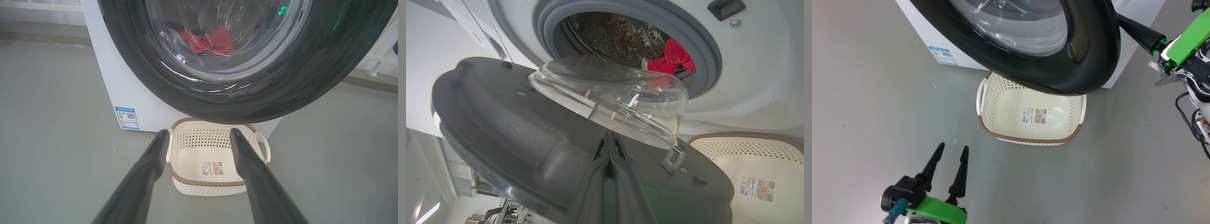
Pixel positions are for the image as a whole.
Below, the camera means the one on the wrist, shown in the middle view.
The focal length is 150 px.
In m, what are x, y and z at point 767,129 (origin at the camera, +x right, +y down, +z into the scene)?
(0.354, 0.010, 0.316)

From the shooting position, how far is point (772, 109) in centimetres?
25.4

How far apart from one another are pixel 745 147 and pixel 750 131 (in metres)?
0.05

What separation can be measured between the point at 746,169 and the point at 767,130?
0.15 m

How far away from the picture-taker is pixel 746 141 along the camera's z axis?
1.241ft

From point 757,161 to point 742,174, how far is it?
52mm

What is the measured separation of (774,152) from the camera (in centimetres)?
35.9

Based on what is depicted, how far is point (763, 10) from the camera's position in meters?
0.11

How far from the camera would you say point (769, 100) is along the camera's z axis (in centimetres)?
23.7

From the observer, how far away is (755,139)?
362 mm

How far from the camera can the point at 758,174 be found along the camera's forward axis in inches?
16.26

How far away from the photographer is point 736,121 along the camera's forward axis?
1.146 feet

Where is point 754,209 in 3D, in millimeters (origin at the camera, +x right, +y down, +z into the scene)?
(416, 233, 398)
